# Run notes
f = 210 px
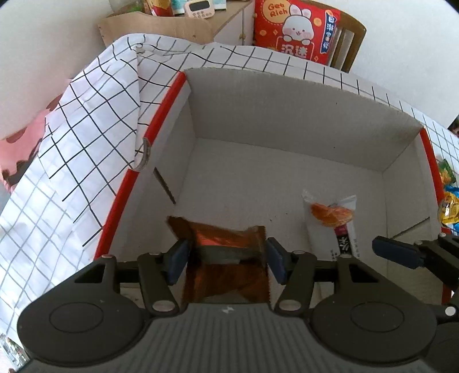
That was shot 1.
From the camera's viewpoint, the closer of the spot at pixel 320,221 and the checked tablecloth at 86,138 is the spot at pixel 320,221.
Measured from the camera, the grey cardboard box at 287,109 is 0.207 m away.
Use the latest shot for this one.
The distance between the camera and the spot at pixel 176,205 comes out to 0.237 m.
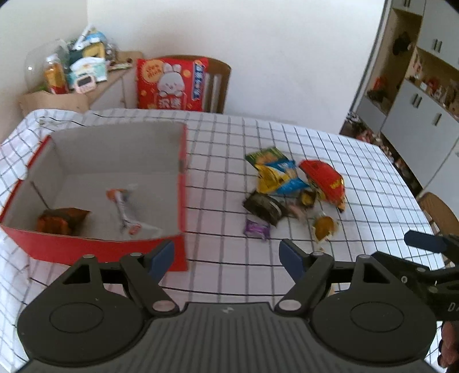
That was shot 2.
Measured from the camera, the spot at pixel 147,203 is 0.343 m away.
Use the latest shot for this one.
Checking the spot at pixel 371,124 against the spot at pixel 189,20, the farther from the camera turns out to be the spot at pixel 371,124.
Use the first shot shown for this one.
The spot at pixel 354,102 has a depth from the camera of 0.175 m.
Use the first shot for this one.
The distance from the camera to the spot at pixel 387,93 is 0.332 m.
